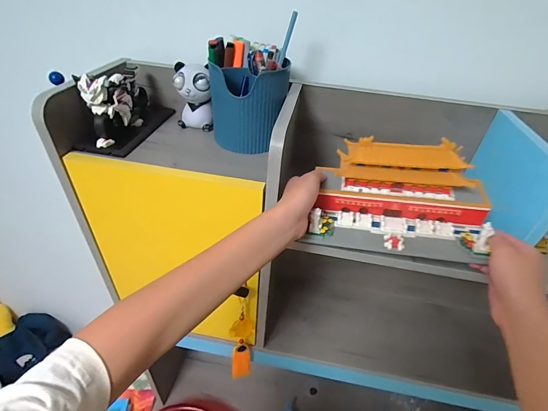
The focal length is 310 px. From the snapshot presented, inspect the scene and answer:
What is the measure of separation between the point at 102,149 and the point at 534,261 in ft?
1.787

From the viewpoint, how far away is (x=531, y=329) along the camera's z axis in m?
0.275

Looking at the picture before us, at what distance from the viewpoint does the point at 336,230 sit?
41.8cm

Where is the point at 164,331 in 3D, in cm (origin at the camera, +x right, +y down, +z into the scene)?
(-9.8, 11.2, 27.7)

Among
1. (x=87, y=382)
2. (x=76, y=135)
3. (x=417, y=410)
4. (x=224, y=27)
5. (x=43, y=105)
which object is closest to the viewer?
(x=87, y=382)

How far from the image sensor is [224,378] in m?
1.033

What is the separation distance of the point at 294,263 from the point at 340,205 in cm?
36.3

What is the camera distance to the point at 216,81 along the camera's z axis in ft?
1.393

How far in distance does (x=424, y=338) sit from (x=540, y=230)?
0.421 m

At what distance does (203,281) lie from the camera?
30.2 centimetres

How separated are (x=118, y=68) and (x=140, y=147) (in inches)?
6.66

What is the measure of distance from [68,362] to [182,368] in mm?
913

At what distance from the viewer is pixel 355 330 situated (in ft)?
2.358

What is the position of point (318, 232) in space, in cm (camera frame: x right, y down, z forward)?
(5.9, 3.6, 41.1)

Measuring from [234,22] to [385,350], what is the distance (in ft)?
2.965

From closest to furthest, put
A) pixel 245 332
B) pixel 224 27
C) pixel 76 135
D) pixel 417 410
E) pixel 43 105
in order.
1. pixel 43 105
2. pixel 76 135
3. pixel 245 332
4. pixel 224 27
5. pixel 417 410

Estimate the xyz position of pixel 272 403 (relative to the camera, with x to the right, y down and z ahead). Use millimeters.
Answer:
(-4, 647, 1014)

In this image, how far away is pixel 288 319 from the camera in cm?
71.5

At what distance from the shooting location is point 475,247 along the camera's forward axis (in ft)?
1.231

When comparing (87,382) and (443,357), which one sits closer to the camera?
(87,382)

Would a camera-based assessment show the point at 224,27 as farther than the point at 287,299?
Yes

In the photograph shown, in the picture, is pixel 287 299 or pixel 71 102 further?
pixel 287 299

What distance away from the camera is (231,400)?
1.008m
